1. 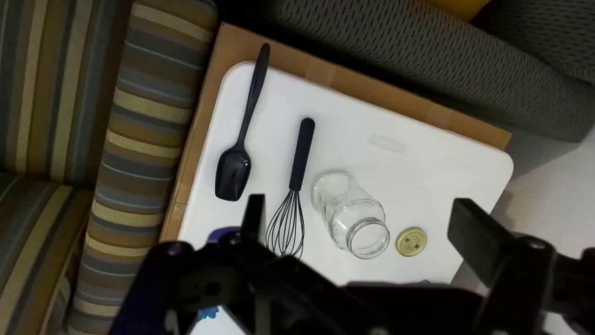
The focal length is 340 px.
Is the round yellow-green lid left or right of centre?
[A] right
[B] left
A

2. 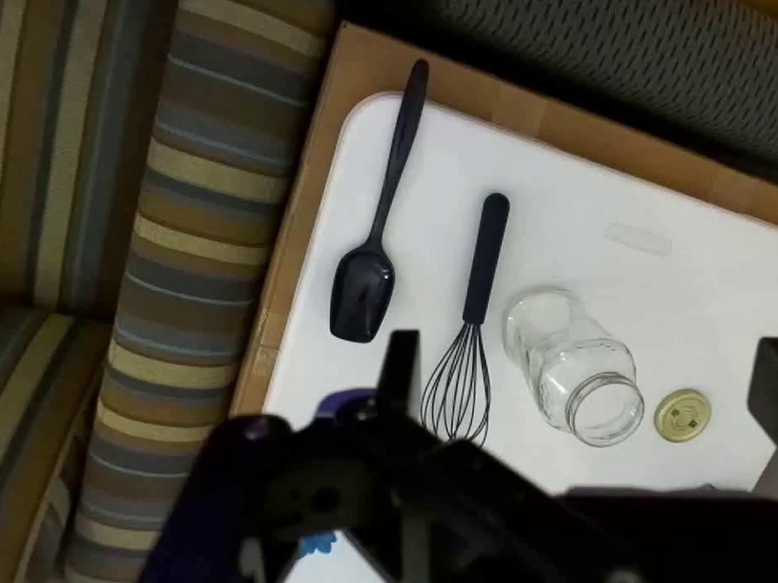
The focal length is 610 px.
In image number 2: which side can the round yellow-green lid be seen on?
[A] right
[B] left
A

